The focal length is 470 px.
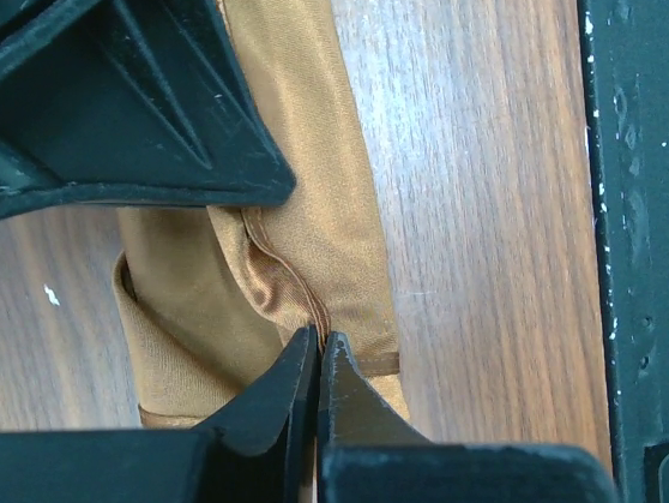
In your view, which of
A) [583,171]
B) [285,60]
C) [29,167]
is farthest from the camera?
[583,171]

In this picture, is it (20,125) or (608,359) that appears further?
(608,359)

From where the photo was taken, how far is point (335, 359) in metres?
0.113

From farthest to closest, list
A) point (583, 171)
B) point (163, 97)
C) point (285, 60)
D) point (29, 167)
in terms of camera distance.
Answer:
point (583, 171) → point (285, 60) → point (163, 97) → point (29, 167)

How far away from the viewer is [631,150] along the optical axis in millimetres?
195

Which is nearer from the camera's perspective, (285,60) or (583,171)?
(285,60)

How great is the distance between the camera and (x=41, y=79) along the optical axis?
0.097 metres

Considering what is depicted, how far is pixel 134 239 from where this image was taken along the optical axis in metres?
0.179

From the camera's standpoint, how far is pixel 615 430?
0.203m

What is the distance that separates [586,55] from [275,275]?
0.157 meters

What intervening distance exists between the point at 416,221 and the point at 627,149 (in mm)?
96

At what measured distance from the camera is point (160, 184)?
119mm

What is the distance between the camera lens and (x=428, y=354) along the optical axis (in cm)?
19.7

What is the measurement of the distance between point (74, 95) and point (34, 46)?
0.019 m

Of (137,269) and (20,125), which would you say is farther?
(137,269)

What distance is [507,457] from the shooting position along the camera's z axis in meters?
0.032

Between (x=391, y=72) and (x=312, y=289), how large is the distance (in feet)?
0.305

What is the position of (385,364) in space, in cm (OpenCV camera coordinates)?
(2.0, 4.4, 18.1)

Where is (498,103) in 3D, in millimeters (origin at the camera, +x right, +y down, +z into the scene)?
(68, -61, 192)

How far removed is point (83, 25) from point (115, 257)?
104mm

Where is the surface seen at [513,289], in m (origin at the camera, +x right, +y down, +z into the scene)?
(0.077, 0.016, 0.197)

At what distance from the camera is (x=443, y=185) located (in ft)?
0.633

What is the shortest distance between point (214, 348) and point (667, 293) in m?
0.195
